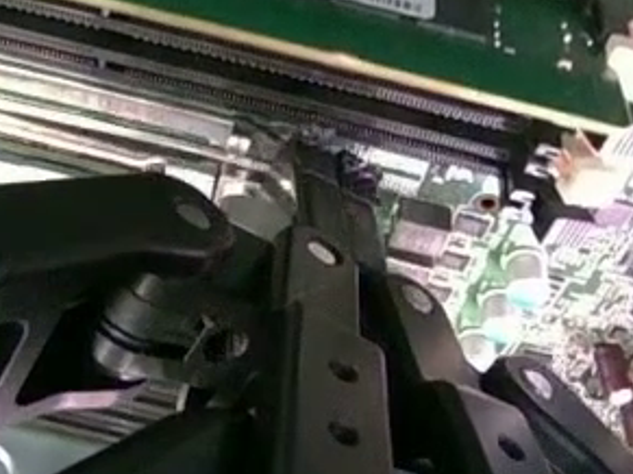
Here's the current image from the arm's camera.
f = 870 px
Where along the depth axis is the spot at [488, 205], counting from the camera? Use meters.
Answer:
0.163m.
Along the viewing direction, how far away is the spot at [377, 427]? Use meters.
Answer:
About 0.085m from the camera.
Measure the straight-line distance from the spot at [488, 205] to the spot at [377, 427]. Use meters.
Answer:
That's roughly 0.085m.
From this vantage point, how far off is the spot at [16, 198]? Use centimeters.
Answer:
I'd say 9.5cm.
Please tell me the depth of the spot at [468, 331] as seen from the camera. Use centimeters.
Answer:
It's about 18.5cm away.
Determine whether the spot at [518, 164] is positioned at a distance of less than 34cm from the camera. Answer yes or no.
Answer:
yes
